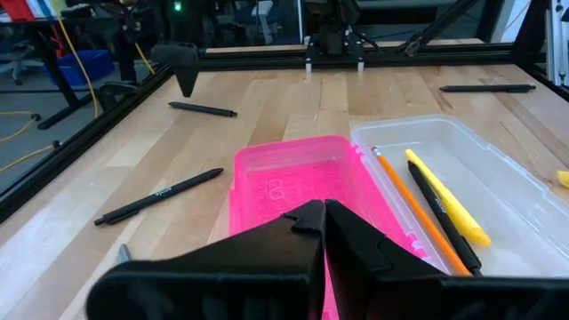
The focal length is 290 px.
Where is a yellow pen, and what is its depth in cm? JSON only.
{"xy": [468, 228], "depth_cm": 24.9}
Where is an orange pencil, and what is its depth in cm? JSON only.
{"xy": [429, 226], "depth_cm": 26.1}
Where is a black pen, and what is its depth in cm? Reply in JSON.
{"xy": [129, 210], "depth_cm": 30.7}
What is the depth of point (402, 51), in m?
0.59
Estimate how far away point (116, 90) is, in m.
0.53
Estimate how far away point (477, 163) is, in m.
0.31
